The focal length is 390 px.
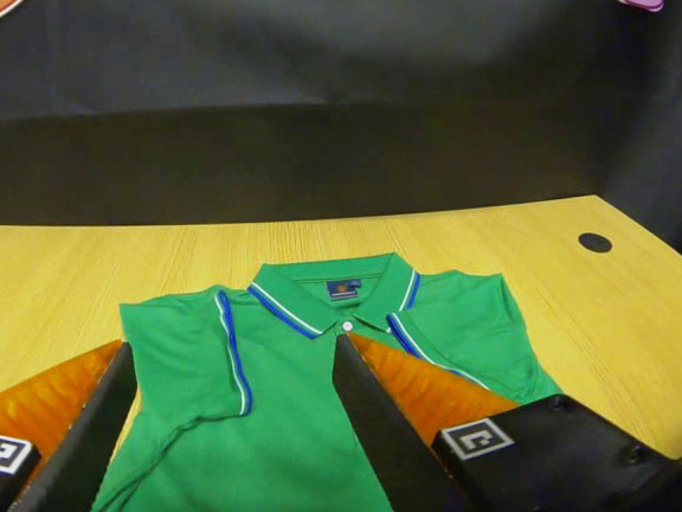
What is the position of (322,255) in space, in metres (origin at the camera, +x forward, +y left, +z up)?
(0.455, 0.021, 0.001)

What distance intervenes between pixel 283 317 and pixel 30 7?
1.607ft

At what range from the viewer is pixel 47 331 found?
28.7cm

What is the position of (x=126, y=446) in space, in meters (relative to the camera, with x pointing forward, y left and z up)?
(0.199, 0.131, -0.156)

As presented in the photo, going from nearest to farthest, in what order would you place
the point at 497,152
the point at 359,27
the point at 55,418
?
1. the point at 55,418
2. the point at 359,27
3. the point at 497,152

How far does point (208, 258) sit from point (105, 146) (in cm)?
19.7

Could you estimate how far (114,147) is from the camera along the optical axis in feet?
1.172

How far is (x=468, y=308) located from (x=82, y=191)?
476 mm

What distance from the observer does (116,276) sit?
37.6 cm

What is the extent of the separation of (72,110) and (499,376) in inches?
20.68

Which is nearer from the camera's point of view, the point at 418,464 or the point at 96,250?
the point at 418,464

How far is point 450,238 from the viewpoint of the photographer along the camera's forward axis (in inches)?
19.34

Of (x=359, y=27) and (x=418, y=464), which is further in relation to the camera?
(x=359, y=27)

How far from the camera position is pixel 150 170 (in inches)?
15.39

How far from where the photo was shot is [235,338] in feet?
1.045

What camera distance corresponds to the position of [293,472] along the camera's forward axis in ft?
0.701

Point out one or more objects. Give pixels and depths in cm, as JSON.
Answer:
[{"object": "table", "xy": [53, 288], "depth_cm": 34.0}, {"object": "shirt", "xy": [255, 467], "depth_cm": 21.0}]

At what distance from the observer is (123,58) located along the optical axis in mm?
299
